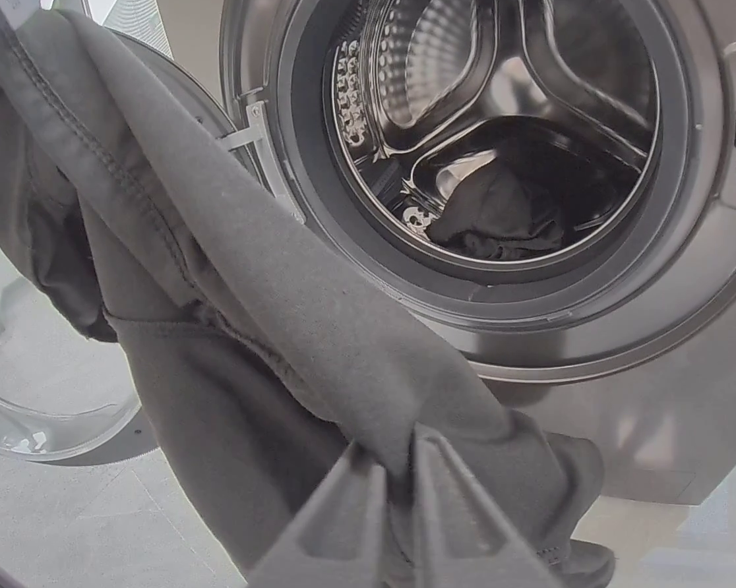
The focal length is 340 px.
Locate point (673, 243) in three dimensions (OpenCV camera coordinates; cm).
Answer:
(19.4, -2.6, 16.8)

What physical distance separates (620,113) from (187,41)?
531 mm

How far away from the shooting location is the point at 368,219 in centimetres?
36.7

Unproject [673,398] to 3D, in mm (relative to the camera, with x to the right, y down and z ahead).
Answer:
(256, 99, 226)

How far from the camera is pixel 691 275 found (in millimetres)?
171

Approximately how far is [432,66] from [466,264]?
0.33 m

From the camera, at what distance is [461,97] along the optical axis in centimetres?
43.7

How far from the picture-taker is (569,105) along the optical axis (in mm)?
362

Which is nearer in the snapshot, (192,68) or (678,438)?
(678,438)

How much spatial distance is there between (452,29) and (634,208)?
0.38 meters

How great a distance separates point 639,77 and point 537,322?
0.36m

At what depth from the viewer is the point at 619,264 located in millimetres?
198

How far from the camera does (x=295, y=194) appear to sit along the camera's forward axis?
340 millimetres

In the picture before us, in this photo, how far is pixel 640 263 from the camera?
0.19 meters

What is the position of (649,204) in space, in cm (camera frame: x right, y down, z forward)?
(17.3, -5.1, 16.6)

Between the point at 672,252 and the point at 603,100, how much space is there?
30.0cm

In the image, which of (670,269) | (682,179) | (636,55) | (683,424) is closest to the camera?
(682,179)

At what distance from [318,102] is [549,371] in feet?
1.10

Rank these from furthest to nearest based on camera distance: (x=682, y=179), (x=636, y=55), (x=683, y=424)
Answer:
(x=636, y=55) > (x=683, y=424) > (x=682, y=179)

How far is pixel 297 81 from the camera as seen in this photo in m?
0.26

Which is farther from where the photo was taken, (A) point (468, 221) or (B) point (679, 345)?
(A) point (468, 221)

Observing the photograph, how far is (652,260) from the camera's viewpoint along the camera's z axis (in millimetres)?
182
